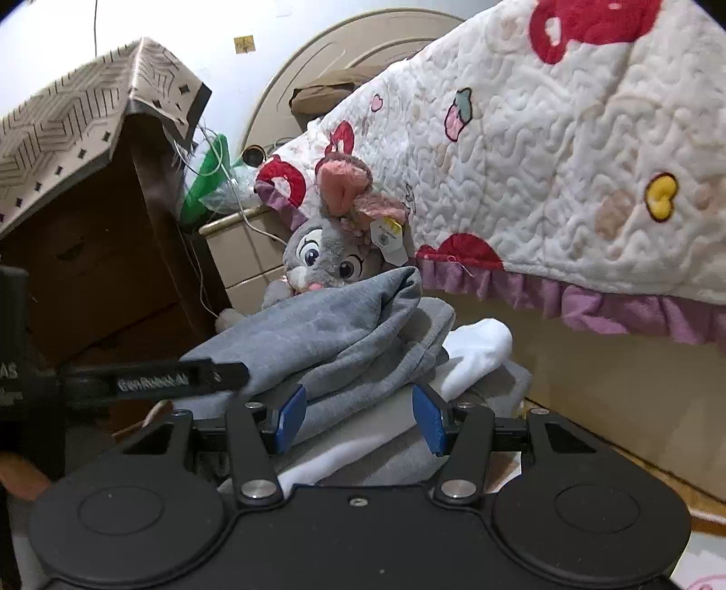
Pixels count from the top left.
Question: Depth reading at the grey plush rabbit @ x=322, y=254?
Options: 0.642 metres | 0.449 metres | 0.920 metres
Answer: 0.642 metres

Question: Depth reading at the white garment @ x=477, y=354?
Options: 0.075 metres | 0.307 metres | 0.152 metres
Answer: 0.307 metres

Question: Depth reading at the dark brown cabinet @ x=91, y=254?
Options: 0.843 metres | 0.463 metres
Answer: 0.463 metres

Question: Depth reading at the point at x=443, y=125?
Options: 0.373 metres | 0.195 metres
Answer: 0.373 metres

